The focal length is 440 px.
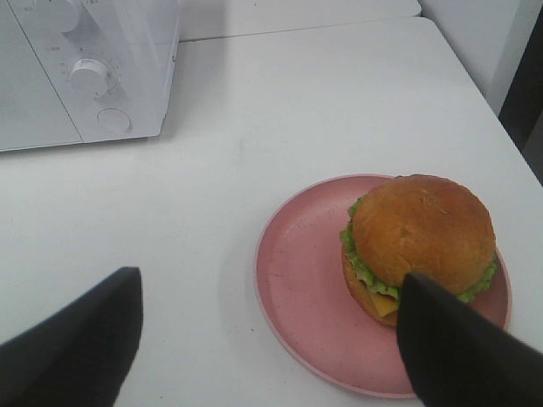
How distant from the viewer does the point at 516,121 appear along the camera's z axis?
1.12m

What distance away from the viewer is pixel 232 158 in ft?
1.69

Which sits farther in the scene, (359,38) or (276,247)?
(359,38)

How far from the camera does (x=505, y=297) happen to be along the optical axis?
34.8 cm

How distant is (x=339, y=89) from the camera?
58.2 cm

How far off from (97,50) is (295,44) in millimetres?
323

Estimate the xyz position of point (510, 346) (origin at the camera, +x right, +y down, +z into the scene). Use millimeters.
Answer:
(45, 27, 83)

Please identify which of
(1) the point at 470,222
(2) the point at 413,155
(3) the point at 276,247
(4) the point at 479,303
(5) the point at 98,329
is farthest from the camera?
(2) the point at 413,155

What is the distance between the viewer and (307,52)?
2.119 ft

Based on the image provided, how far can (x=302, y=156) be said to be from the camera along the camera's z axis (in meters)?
0.51

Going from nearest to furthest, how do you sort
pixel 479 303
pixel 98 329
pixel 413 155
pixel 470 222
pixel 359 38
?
1. pixel 98 329
2. pixel 470 222
3. pixel 479 303
4. pixel 413 155
5. pixel 359 38

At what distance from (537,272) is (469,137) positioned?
179 mm

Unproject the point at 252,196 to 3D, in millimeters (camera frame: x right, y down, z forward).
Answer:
(-20, -8, 473)

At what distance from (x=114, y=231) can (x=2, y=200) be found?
15.2cm

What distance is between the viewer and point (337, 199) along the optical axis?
44.1 centimetres

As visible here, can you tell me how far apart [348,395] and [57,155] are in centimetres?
43.4

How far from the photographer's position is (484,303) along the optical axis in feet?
1.17

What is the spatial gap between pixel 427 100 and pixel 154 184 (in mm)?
353

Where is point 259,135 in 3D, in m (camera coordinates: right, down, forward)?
(-0.015, -0.084, 0.536)

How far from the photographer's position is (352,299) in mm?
378

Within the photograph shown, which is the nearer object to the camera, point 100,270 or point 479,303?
point 479,303

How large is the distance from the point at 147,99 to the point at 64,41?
0.10 metres

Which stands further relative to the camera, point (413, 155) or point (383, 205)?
point (413, 155)
